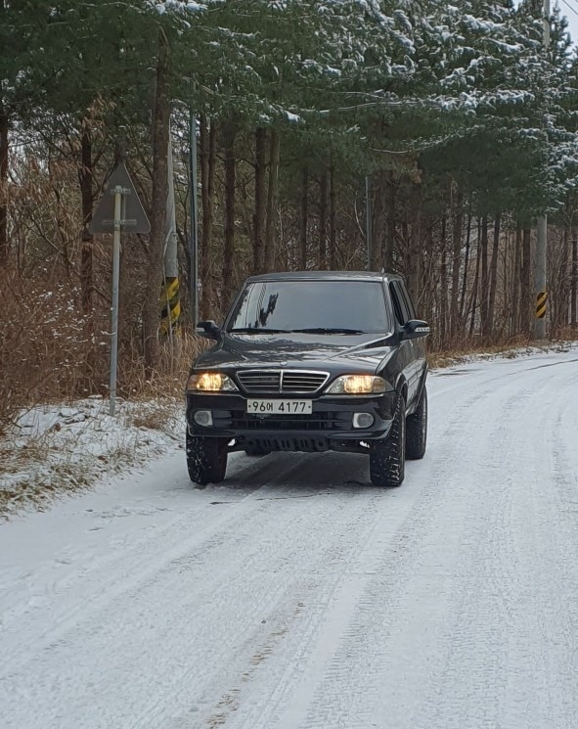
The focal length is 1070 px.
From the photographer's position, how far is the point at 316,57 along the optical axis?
19156 mm

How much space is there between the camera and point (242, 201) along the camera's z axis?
39.6 m

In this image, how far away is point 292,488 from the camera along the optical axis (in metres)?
8.88

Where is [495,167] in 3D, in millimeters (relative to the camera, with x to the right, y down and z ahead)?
(6429, -6124, 33344)

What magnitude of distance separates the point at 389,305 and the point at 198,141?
23.7 m

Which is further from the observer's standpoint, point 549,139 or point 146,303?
point 549,139

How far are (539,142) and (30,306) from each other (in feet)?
81.2

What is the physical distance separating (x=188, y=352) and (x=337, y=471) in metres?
7.59

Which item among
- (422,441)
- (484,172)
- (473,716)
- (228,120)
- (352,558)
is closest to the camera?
(473,716)

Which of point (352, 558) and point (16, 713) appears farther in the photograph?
point (352, 558)

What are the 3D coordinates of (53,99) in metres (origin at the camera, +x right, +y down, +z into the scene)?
(-3.92, -4.40, 17.78)

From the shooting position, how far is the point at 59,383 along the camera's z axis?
41.3 ft

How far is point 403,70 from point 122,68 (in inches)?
378

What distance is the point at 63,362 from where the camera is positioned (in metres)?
12.1

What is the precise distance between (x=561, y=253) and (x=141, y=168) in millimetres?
32684

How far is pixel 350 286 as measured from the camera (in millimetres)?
10125

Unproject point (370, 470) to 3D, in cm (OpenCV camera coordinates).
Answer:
(68, 89, 902)

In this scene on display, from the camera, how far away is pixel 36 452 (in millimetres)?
9578

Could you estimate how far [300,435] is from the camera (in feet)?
27.8

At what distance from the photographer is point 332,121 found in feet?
77.6

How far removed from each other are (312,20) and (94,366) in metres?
6.15

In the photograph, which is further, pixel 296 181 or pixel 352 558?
pixel 296 181

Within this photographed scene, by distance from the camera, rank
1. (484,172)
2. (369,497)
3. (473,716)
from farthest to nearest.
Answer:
(484,172) > (369,497) > (473,716)
